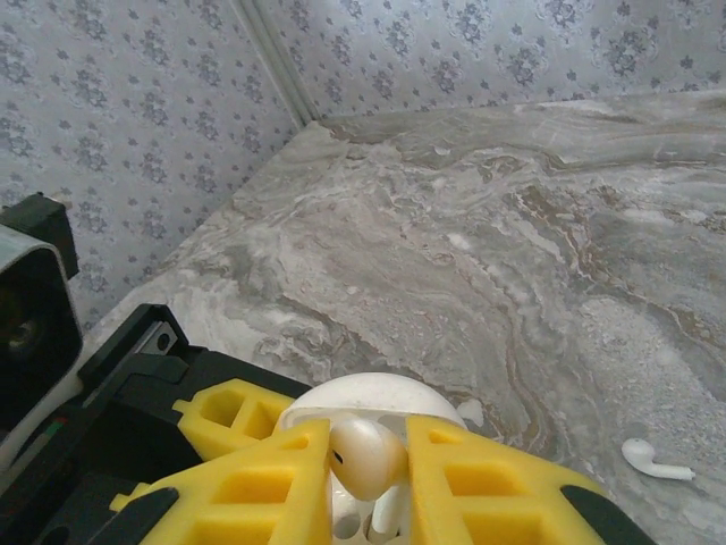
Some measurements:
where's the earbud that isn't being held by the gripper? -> it's lying on the countertop, to the right of the gripper.
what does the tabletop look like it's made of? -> it looks like marble or a marble-patterned laminate.
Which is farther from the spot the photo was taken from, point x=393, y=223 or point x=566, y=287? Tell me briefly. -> Point x=393, y=223, I'd say.
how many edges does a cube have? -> a cube has 12 edges.
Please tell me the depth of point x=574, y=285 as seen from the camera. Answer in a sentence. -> The camera is 33.9cm from point x=574, y=285.
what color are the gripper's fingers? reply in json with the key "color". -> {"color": "yellow"}
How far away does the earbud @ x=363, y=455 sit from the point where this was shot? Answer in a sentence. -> The camera is 8.4cm from the earbud @ x=363, y=455.
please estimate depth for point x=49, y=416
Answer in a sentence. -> It's 11.3cm away.
